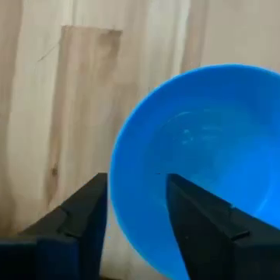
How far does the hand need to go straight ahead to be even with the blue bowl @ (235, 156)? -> approximately 0.060 meters
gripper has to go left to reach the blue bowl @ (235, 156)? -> no
